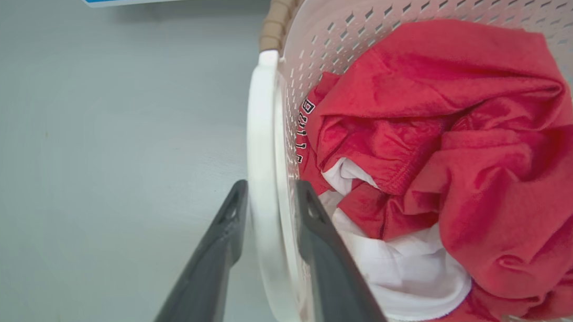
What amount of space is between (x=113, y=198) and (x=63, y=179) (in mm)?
59

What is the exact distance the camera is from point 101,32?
0.849 feet

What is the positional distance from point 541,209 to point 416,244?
0.225ft

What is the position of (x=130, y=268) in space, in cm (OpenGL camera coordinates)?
(-15.9, -11.0, -24.1)

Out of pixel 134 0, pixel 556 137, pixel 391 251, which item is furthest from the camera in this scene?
pixel 134 0

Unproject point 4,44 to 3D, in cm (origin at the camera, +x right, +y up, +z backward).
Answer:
(-30.6, 13.0, -25.1)

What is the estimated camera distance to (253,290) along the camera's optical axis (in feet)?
0.734

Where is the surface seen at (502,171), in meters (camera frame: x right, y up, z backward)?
(0.109, -0.005, -0.132)

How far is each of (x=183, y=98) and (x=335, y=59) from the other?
0.156 m

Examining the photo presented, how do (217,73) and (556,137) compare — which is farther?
(217,73)

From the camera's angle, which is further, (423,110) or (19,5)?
(19,5)

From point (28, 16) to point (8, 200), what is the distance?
0.201 meters

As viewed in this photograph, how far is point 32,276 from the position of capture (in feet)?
0.772

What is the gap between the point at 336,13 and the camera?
0.537ft

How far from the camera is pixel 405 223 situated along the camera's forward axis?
0.173 metres

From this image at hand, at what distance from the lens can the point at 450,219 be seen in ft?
0.461

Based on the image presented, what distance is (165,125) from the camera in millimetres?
257

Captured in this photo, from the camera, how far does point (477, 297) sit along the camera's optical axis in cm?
15.8

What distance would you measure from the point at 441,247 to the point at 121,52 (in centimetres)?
33.4

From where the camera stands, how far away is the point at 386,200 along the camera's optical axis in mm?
179

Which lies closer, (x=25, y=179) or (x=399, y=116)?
(x=399, y=116)

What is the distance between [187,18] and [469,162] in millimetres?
278

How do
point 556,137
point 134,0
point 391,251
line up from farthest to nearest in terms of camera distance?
point 134,0
point 391,251
point 556,137
